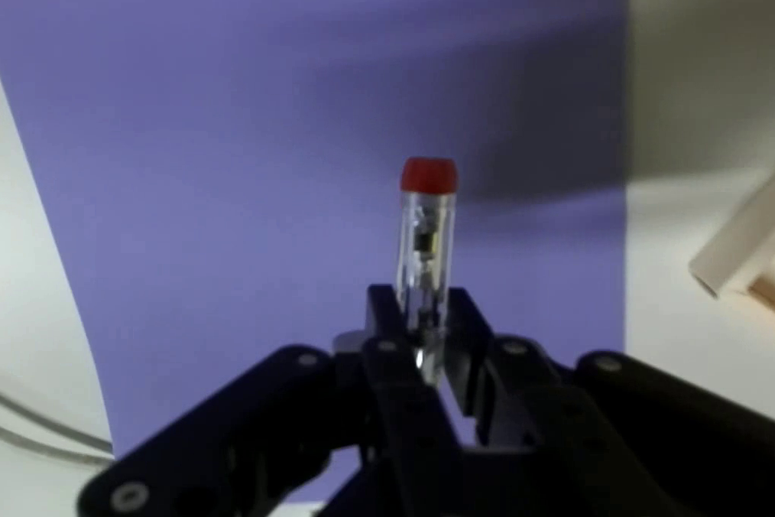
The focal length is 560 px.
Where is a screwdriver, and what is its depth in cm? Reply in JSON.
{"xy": [427, 229], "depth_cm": 15.2}
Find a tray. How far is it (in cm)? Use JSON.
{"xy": [740, 251], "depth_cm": 20.5}
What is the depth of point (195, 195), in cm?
25.7
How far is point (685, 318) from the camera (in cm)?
23.8
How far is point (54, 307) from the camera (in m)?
0.29
